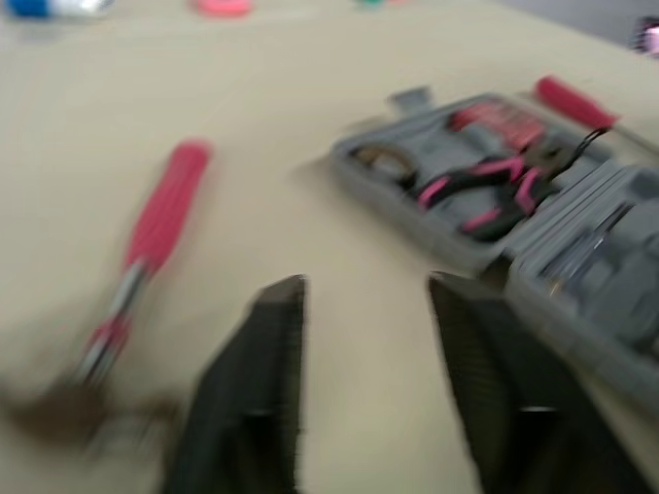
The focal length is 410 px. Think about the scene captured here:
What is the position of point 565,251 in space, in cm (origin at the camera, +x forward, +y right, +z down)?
(20.7, 12.0, 0.3)

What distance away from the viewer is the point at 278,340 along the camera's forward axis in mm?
68

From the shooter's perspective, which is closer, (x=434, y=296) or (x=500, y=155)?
(x=434, y=296)

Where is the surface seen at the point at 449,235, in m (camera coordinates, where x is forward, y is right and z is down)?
(0.197, 0.057, -0.006)

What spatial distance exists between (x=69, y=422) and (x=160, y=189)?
11.7 centimetres

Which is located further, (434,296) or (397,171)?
(397,171)

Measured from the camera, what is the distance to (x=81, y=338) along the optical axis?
15.2cm

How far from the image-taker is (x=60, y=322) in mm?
156

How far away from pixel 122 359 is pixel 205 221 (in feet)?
0.276

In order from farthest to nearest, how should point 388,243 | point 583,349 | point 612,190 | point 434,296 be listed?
point 612,190, point 388,243, point 583,349, point 434,296

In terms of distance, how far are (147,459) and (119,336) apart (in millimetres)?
47

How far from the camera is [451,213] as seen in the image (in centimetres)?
22.4

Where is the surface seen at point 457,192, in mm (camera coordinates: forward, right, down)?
(239, 74, -32)

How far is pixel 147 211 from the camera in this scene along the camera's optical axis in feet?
0.631

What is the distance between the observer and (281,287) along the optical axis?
0.290ft

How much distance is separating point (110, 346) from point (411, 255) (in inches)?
5.62

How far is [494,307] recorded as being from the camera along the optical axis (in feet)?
0.247

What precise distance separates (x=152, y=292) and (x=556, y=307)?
6.83 inches

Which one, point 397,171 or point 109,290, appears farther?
point 397,171

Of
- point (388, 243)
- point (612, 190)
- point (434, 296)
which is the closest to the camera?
point (434, 296)

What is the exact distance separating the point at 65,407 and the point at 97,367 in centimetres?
1.4

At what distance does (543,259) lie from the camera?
19.3 centimetres

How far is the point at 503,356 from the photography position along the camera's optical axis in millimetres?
63
